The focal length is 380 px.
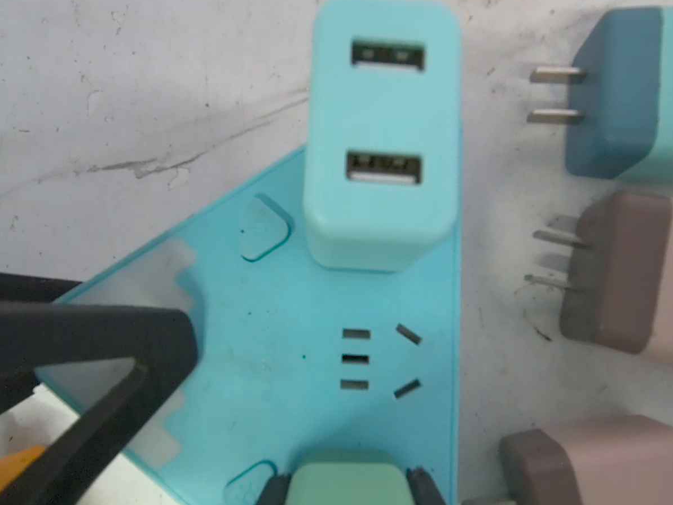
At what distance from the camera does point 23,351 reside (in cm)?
6.6

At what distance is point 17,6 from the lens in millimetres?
191

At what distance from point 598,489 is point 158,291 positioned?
12.5cm

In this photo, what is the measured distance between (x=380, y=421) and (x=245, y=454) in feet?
0.12

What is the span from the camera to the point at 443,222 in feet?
0.21

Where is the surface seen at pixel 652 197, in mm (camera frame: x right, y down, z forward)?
(86, -14, 102)

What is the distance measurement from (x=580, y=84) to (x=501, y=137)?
1.05 inches

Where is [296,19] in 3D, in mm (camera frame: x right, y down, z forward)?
(-16, -88, 161)

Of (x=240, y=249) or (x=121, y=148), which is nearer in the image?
(x=240, y=249)

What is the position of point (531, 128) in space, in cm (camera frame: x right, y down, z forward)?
(6.9, -4.1, 13.6)

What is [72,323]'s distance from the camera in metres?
0.07

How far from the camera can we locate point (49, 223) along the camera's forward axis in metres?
0.17

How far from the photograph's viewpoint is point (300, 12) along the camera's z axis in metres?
0.16

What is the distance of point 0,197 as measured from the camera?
0.582ft

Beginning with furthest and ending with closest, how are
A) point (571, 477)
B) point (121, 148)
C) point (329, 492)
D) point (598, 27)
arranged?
point (121, 148) > point (598, 27) > point (571, 477) > point (329, 492)

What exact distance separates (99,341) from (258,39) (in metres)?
0.13

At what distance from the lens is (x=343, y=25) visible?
66mm

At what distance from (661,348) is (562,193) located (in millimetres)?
55

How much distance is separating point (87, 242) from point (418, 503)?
0.16 meters

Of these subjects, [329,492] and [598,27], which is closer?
[329,492]

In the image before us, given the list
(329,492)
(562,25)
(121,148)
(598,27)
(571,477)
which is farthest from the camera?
(121,148)

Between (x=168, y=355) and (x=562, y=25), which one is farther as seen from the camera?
(x=562, y=25)

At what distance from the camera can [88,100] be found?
175 millimetres
